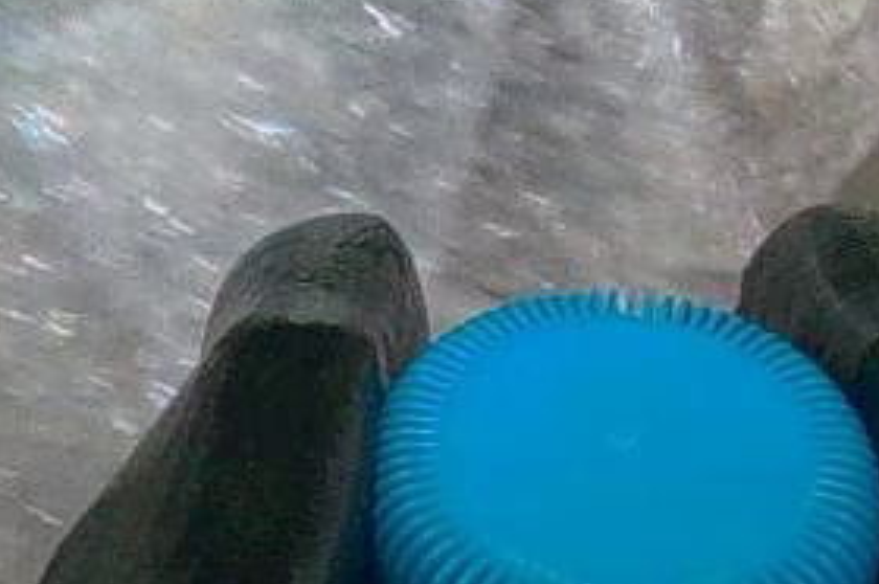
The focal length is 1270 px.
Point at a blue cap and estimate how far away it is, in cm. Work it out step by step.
Pixel: (632, 513)
Edges: (381, 563), (877, 563)
Size in the image = 877 - 381 = 496 px
Real size ≈ 2.6 cm
Distance = focal length × real size / size in the image = 1270 × 2.6 / 496 = 6.7 cm
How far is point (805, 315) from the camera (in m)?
0.085
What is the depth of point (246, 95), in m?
0.157
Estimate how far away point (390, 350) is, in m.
0.081
